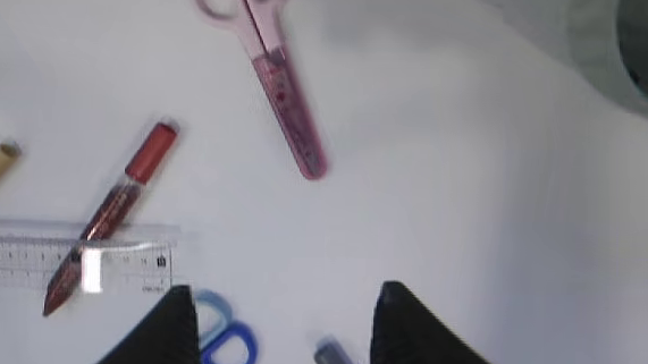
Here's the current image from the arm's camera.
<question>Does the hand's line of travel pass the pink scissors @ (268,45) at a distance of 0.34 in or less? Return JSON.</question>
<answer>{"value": false}</answer>
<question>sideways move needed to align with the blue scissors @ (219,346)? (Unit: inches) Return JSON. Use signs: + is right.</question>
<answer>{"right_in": -1.3}</answer>
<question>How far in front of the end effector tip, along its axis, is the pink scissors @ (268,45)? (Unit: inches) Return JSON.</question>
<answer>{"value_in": 7.4}</answer>
